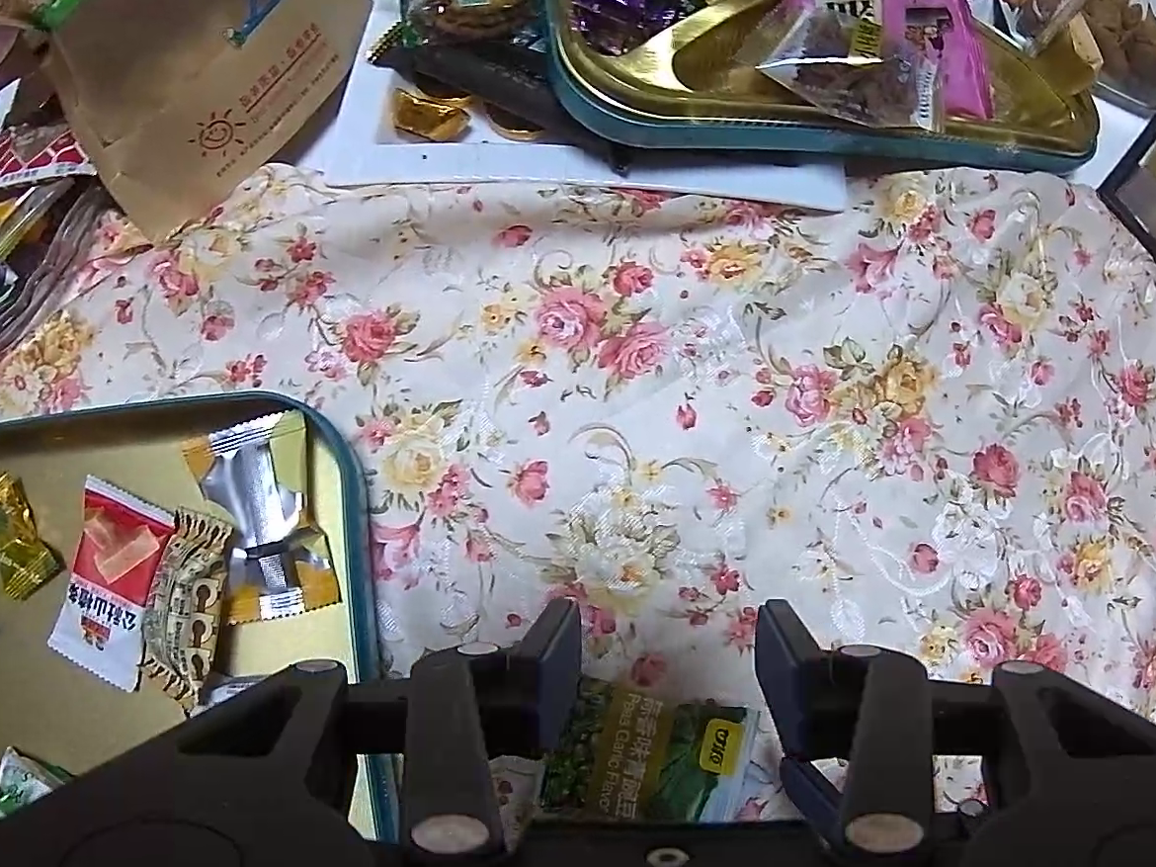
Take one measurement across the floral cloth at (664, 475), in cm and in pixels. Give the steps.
Real size ≈ 19.1 cm
Edges: (635, 680), (704, 199)
Size in pixels = √((704 − 635)² + (680 − 199)²) = 486 px
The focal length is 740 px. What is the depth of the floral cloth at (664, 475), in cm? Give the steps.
Depth = focal length × real size ÷ size in pixels = 740 × 19.1 ÷ 486 = 29.1 cm
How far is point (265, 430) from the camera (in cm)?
24.4
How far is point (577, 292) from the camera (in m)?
0.290
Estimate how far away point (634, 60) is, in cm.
24.4
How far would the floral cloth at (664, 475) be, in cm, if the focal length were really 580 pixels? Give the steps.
Depth = focal length × real size ÷ size in pixels = 580 × 19.1 ÷ 486 = 22.8 cm
